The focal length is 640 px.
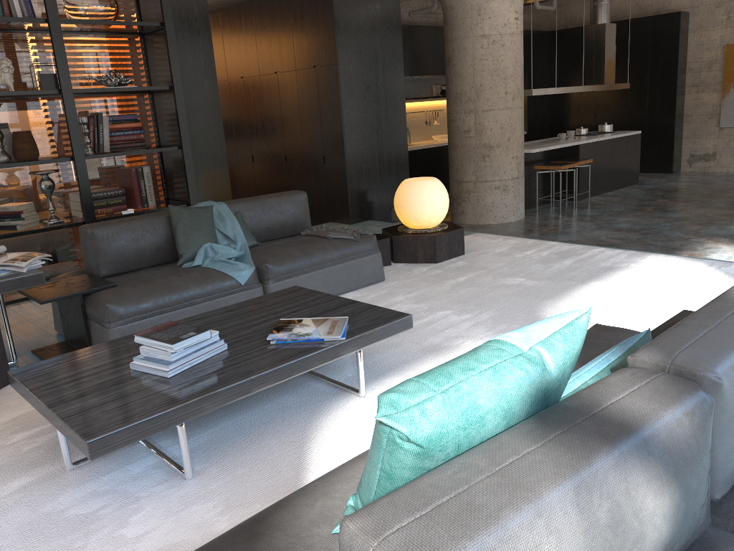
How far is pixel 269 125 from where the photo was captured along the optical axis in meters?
7.82

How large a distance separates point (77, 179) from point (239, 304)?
256 centimetres

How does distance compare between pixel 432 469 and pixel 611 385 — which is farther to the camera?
pixel 611 385

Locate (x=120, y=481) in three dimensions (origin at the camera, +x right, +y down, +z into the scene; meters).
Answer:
(-0.90, 0.75, 2.31)

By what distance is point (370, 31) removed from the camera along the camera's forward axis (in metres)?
6.94

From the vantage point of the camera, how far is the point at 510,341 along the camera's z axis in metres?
1.28

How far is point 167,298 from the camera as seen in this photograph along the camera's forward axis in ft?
11.7

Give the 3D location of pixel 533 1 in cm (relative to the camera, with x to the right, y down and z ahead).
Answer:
(303, -498, 1158)

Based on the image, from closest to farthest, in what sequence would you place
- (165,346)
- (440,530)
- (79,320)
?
(440,530) < (165,346) < (79,320)

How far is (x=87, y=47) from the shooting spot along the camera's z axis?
5.52 m

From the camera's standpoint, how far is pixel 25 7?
15.6 feet

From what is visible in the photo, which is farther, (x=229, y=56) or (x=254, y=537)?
(x=229, y=56)

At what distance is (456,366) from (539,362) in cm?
17

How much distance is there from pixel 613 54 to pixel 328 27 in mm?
6440

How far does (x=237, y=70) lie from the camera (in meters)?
8.05

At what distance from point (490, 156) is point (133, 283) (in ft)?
20.1

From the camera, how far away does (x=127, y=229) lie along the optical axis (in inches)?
156

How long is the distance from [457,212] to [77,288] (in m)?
6.41

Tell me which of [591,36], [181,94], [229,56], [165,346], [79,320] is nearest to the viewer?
[165,346]

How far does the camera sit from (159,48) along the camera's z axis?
5.65 m

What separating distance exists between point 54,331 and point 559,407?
3.77 meters

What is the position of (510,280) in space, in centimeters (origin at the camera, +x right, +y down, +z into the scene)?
(101, 3, 451)
